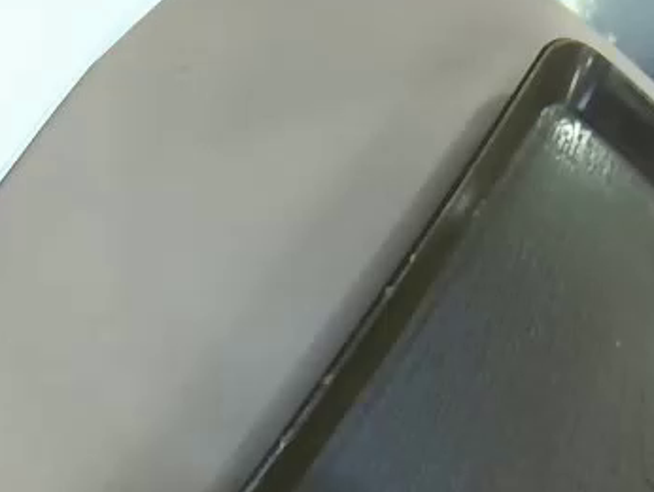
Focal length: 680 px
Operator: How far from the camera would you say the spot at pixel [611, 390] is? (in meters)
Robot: About 0.281 meters.
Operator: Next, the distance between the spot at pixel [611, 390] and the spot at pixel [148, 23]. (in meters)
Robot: About 0.259 meters.
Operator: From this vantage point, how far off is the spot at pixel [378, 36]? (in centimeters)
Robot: About 31.2 centimeters.
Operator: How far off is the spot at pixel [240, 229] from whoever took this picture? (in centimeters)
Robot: About 26.6 centimeters.
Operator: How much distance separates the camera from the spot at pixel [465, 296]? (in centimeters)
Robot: About 27.6 centimeters.
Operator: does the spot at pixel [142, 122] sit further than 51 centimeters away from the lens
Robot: Nope.
